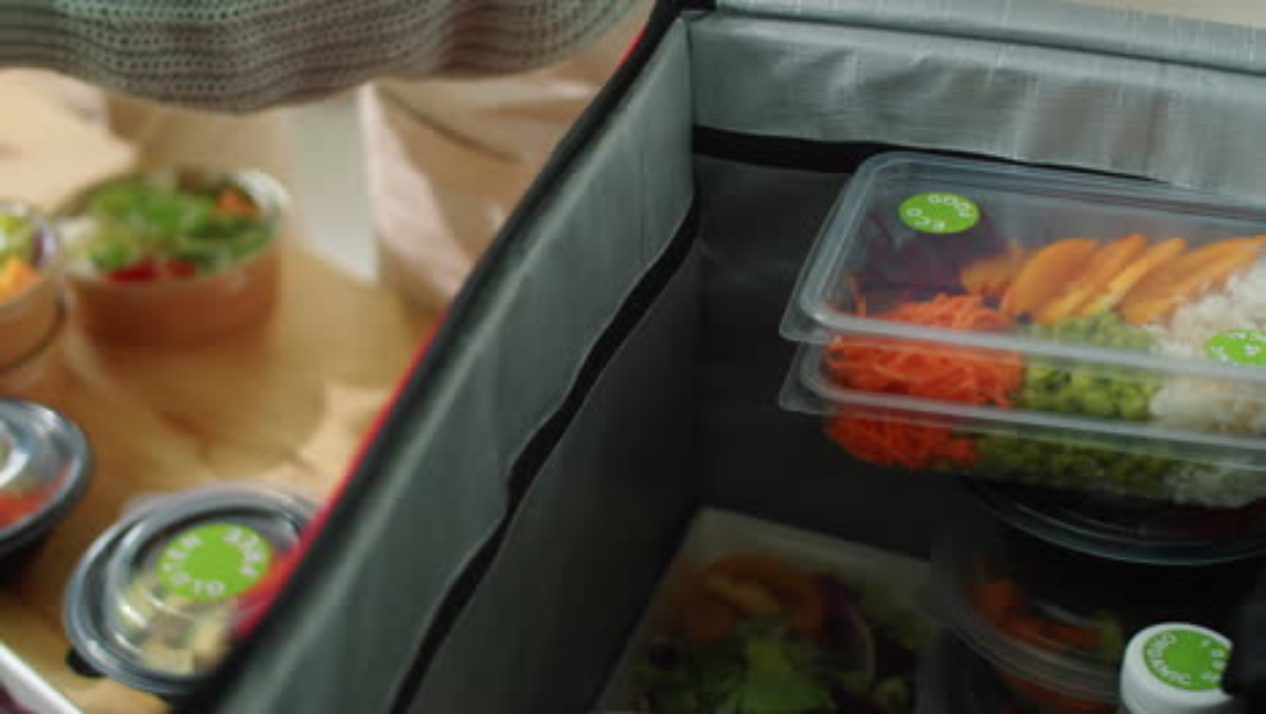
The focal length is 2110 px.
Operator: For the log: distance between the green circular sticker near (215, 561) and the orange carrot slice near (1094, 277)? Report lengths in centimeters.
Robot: 41.2 cm
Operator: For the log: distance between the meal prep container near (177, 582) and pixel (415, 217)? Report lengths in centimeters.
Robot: 28.3 cm
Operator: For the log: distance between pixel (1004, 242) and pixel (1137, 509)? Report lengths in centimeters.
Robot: 12.3 cm
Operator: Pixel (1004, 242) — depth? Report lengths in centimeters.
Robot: 87.9 cm
